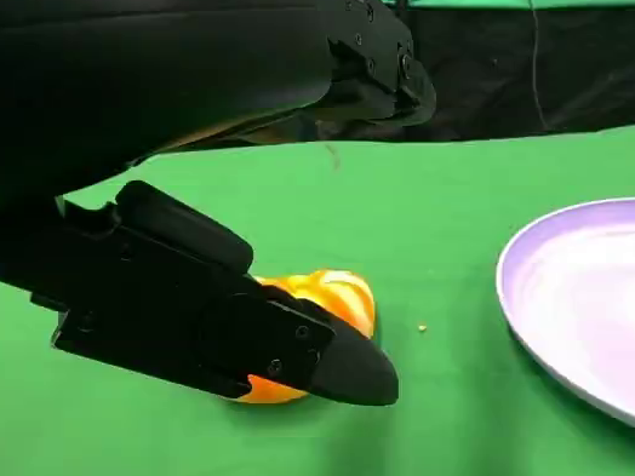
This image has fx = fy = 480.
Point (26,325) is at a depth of 38 cm.
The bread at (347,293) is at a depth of 28 cm.
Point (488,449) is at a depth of 22 cm.
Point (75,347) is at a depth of 9 cm.
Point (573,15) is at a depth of 79 cm.
